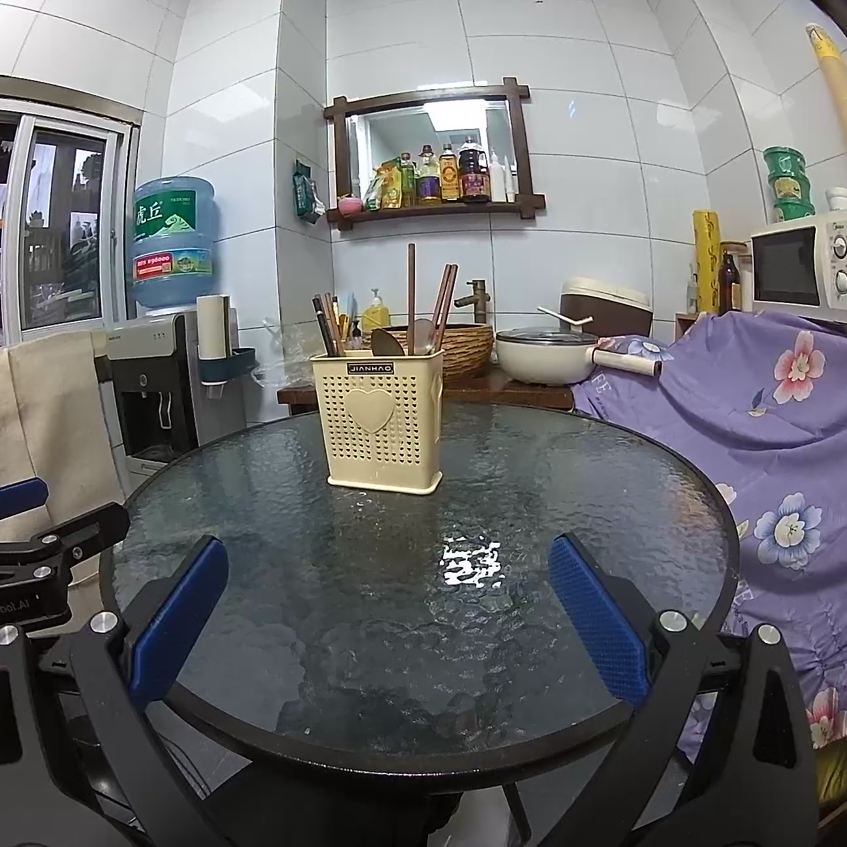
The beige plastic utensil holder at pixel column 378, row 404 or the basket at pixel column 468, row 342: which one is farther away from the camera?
The basket.
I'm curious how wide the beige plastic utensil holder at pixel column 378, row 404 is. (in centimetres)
13.6 centimetres.
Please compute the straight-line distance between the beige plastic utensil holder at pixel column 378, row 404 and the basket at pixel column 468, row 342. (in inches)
25.7 inches.
